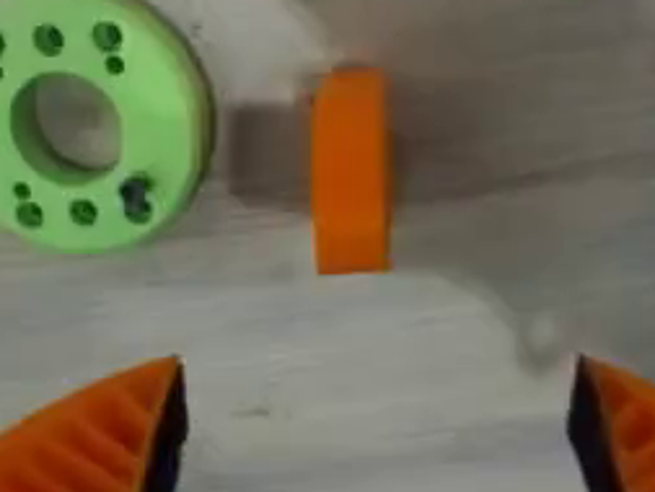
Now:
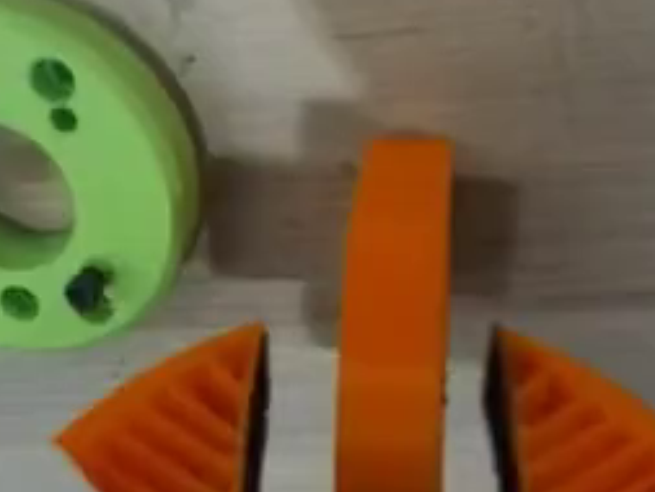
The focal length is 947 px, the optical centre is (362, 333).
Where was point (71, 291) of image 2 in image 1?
[121, 192]
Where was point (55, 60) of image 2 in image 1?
[109, 22]
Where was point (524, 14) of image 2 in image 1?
out of view
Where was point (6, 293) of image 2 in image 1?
[73, 205]
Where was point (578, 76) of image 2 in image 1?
[466, 14]
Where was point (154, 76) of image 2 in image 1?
[175, 37]
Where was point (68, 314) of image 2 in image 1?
[119, 217]
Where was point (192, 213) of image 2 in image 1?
[206, 136]
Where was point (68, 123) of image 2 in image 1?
[118, 67]
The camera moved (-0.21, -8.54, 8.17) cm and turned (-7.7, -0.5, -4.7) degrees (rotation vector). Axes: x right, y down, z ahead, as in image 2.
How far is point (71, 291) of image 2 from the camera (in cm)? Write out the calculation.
Match in image 1: (121, 192)
Lens distortion: small
Corrected for the turn = (121, 192) rotated by (7.7, 0.5, 4.7) degrees = (140, 39)
Shift in y = 39 - 291 = -252 px
Pixels from centre = 39 - 333 = -294 px
Depth = (focal length × move down - pixels from centre × move ahead) / shift = (947 × (-8.54) - (-294) × 8.17) / (-252) = (-8087.38 - (-2401.98)) / (-252) = -5685.4 / (-252) = 22.6 cm
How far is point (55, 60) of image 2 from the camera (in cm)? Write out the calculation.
Match in image 1: (109, 22)
Lens distortion: small
Corrected for the turn = (109, 22) rotated by (7.7, 0.5, 4.7) degrees = (137, -146)
Shift in y = -146 - 60 = -206 px
Pixels from centre = -146 - 333 = -479 px
Depth = (focal length × move down - pixels from centre × move ahead) / shift = (947 × (-8.54) - (-479) × 8.17) / (-206) = (-8087.38 - (-3913.43)) / (-206) = -4173.95 / (-206) = 20.3 cm
